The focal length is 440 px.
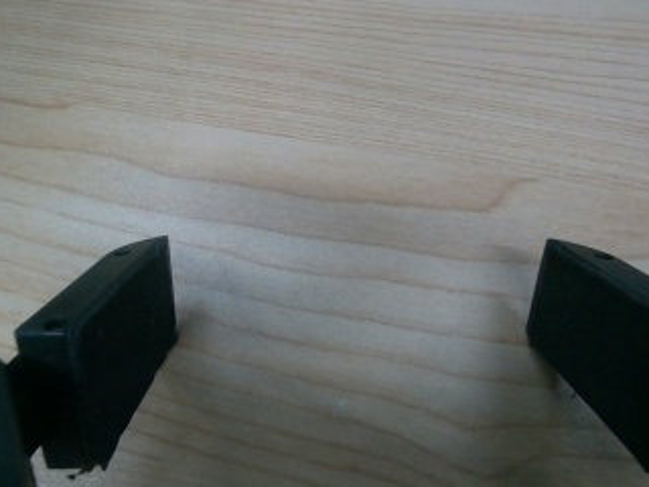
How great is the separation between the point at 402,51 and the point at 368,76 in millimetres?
16

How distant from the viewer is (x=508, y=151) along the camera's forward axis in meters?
0.126

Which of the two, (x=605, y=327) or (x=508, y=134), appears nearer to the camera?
(x=605, y=327)

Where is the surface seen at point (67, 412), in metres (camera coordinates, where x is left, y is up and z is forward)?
(0.036, -0.024, 0.060)

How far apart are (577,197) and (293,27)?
103mm

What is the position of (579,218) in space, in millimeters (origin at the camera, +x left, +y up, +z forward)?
(-66, 7, 116)

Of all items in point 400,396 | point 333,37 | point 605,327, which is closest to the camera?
point 605,327

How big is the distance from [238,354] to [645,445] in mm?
74

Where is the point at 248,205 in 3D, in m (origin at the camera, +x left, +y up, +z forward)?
(0.020, 0.010, 0.115)

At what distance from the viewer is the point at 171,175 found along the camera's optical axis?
0.119 m

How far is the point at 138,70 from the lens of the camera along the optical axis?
138mm

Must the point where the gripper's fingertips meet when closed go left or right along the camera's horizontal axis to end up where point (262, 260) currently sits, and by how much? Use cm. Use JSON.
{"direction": "left", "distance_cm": 2.0}

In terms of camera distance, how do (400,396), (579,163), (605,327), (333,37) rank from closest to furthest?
(605,327)
(400,396)
(579,163)
(333,37)

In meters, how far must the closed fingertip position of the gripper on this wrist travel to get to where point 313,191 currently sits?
0.022

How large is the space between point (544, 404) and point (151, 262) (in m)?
0.085

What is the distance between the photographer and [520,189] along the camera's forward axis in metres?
0.120

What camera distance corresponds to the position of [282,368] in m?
0.097

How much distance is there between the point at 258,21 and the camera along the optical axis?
0.491ft

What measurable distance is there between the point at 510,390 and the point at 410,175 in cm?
5.8

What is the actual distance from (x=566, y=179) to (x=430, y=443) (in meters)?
0.079

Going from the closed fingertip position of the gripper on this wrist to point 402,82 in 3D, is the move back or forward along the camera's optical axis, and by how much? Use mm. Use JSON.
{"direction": "forward", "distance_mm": 25}

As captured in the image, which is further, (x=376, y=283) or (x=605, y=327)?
(x=376, y=283)

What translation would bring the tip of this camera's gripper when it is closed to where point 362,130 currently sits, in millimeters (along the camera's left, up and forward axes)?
(-6, 39, 15)

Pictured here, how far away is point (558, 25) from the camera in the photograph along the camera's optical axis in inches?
5.96

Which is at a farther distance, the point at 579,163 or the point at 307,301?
the point at 579,163

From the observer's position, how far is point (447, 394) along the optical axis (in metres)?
0.095

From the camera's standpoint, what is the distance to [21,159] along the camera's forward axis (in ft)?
0.396
